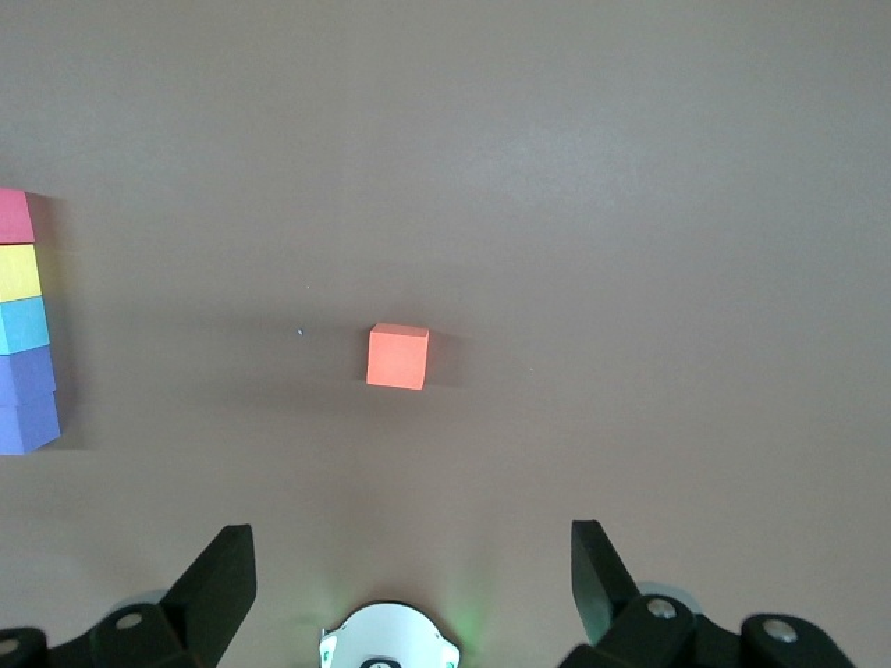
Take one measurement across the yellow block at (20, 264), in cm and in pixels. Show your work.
Real size: about 6.1 cm
Opposite edges: (20, 245), (20, 298)
Size in the image = 298 - 245 = 53 px
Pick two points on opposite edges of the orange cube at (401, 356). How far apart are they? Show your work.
Real size: about 6.1 cm
Opposite edges: (369, 353), (425, 359)
Size in the image = sqrt((425 - 369)^2 + (359 - 353)^2) = 56 px
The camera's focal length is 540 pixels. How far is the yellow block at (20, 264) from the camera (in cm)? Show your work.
Distance = focal length * real size / size in the image = 540 * 6.1 / 53 = 62.2 cm
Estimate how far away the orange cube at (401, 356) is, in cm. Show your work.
Distance = focal length * real size / size in the image = 540 * 6.1 / 56 = 58.8 cm
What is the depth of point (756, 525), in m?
0.68
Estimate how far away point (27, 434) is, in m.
0.63
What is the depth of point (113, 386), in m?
0.67
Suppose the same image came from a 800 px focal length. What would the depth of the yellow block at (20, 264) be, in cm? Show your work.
Distance = focal length * real size / size in the image = 800 * 6.1 / 53 = 92.1 cm
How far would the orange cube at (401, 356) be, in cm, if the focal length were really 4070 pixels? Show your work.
Distance = focal length * real size / size in the image = 4070 * 6.1 / 56 = 443.3 cm
